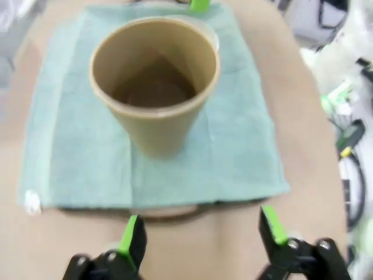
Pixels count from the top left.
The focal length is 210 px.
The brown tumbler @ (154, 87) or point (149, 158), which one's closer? brown tumbler @ (154, 87)
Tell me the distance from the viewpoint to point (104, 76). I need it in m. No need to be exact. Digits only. 0.14
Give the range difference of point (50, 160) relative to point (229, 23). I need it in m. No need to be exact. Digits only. -0.11
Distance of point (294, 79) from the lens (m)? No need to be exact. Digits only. 0.35
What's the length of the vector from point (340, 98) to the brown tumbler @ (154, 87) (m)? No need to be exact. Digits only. 0.56
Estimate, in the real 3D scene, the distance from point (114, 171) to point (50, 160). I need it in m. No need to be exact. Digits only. 0.09
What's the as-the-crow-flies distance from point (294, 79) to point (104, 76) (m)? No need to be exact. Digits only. 0.34
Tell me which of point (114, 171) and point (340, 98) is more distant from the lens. point (340, 98)
